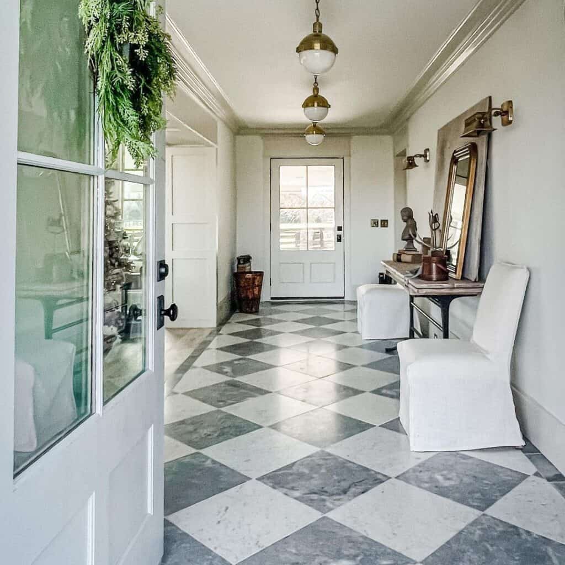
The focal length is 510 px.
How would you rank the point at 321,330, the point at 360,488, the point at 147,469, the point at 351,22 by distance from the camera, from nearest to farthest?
the point at 147,469, the point at 360,488, the point at 351,22, the point at 321,330

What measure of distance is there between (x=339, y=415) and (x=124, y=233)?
2.13 m

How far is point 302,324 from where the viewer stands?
6.09 metres

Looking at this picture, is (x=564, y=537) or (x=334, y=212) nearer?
(x=564, y=537)

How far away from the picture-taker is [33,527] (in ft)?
2.86

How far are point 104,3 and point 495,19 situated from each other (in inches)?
116

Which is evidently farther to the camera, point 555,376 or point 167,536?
point 555,376

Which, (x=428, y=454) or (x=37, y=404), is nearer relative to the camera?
(x=37, y=404)

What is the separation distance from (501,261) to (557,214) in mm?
704

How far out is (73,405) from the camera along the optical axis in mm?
1114

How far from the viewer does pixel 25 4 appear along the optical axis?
908 mm

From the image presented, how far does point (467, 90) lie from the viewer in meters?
3.95

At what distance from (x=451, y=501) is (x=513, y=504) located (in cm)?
25

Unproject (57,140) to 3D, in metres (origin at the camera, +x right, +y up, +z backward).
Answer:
(-0.46, 0.29, -1.04)

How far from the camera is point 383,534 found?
1865mm

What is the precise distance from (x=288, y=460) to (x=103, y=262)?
5.34ft

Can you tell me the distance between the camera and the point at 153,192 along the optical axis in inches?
61.0

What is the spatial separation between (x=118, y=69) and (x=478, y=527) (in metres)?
1.92

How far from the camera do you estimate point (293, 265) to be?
25.7 ft

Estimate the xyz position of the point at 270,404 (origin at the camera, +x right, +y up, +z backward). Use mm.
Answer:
(-78, -796, -3342)

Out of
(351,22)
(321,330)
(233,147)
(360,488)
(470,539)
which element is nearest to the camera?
(470,539)

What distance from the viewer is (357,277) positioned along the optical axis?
7.77 meters

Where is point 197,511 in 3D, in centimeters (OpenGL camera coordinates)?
(-34, -91, -204)
